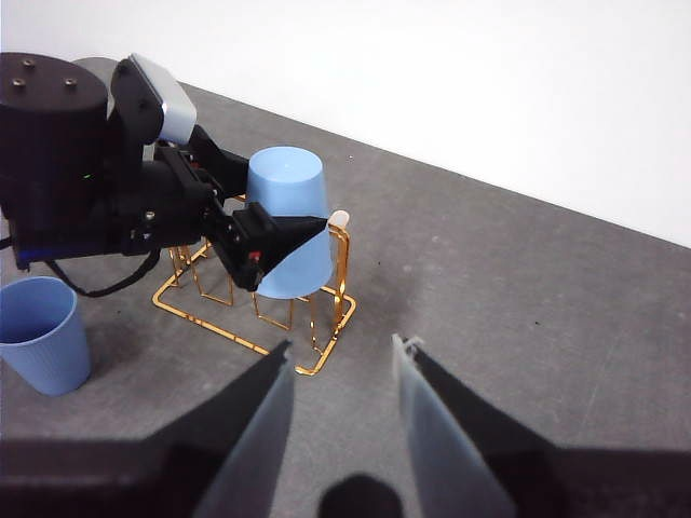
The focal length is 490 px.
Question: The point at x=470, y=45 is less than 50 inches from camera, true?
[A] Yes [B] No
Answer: [A] Yes

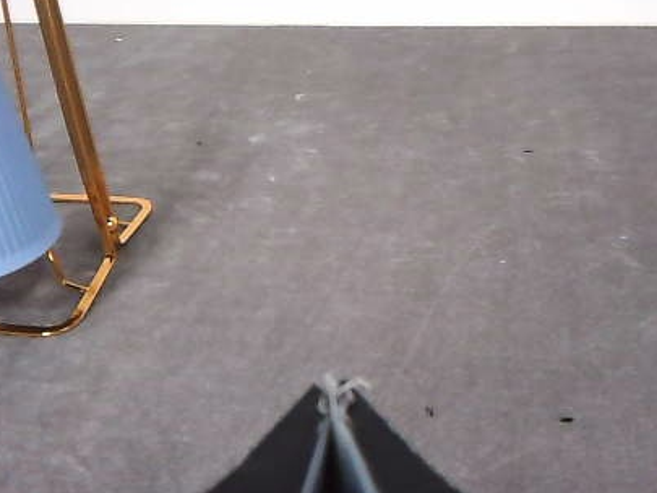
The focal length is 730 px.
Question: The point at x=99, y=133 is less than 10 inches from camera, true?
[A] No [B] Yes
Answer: [A] No

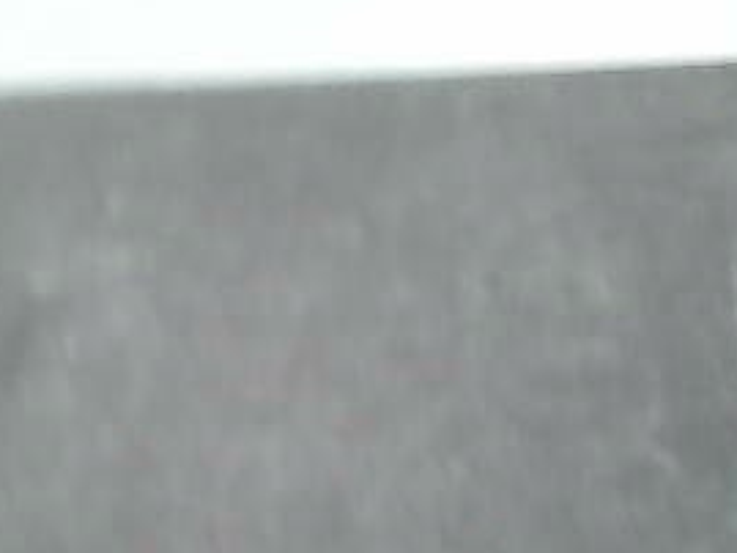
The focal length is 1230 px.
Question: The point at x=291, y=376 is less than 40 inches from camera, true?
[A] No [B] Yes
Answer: [B] Yes

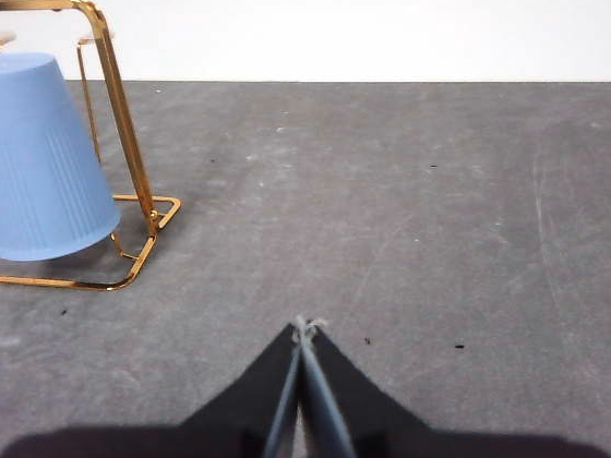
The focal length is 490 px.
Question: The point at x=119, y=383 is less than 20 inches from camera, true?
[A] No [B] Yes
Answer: [B] Yes

